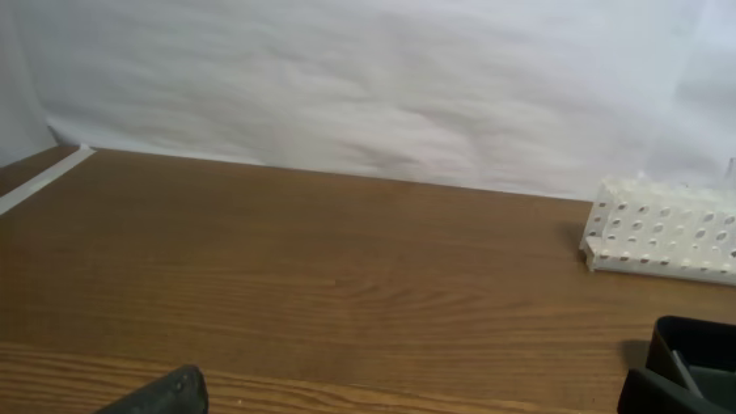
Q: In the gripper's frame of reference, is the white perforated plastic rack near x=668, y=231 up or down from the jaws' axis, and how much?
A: 4.6 inches down.
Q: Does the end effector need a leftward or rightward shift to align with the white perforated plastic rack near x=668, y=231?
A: Right.
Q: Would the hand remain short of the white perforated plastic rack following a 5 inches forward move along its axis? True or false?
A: True.
